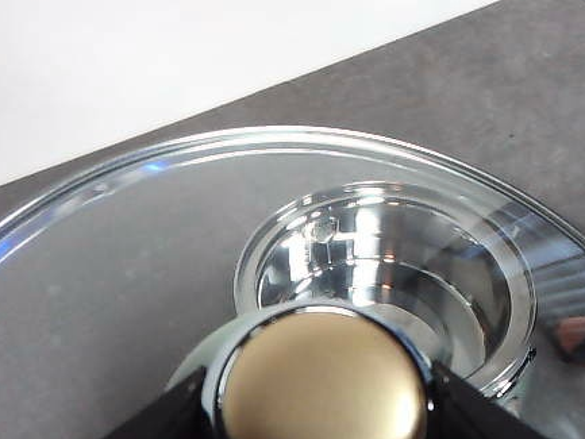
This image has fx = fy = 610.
Need depth of the spot at pixel 126,141 from the camera. 85.2 cm.
Give me the direct distance from the spot at pixel 126,141 to the spot at pixel 337,69. 34.0 cm.
camera to the spot at pixel 280,47 longer than camera to the spot at pixel 107,10? Answer yes or no. Yes.
Depth order question: does the spot at pixel 337,69 come after the spot at pixel 164,30 going away from the camera? Answer yes or no. Yes.
How distant is the spot at pixel 107,10 from the spot at pixel 423,42? 50.9 cm.
Checking: how far is the spot at pixel 423,42 from my camera right now? 101.2 cm.
Tell me the distance from the camera to the spot at pixel 374,7. 95.5 cm.
